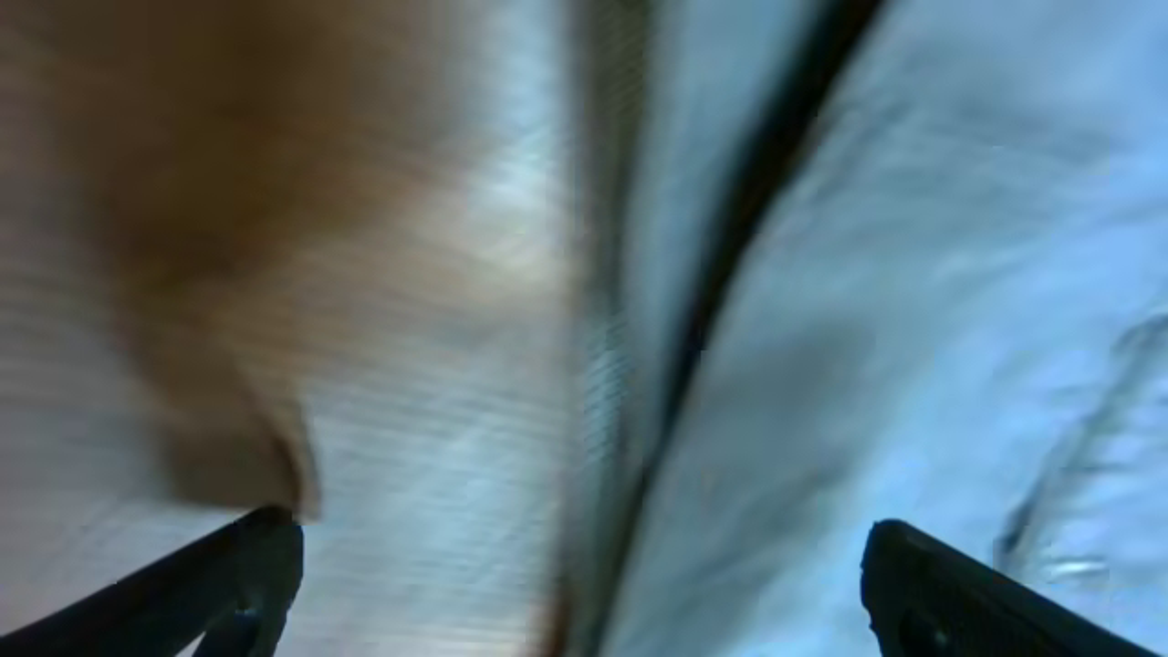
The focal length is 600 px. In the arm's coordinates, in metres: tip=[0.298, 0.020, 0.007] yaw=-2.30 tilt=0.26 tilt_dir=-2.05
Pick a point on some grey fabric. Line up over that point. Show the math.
Grey fabric: at (931, 384)
Spot straight below the gripper: (553, 466)
Gap right in the picture ≈ 0.085 m
Gap up in the picture ≈ 0.008 m
Picture right, in the arm's axes = (cos(yaw), sin(yaw)) = (cos(-2.30), sin(-2.30)) = (-0.666, -0.746)
Picture up, in the arm's axes = (-sin(yaw), cos(yaw)) = (0.746, -0.666)
Move = gap right · picture right + gap up · picture up = 0.085 · (-0.666, -0.746) + 0.008 · (0.746, -0.666) = (-0.051, -0.069) m
Target = tip + move = (0.298, 0.020) + (-0.051, -0.069) = (0.247, -0.049) m
Distance to move = √((-0.051)² + (-0.069)²) = 0.086 m
Lined up to begin with (within 0.02 m)? 0.086 ≥ 0.02, so no
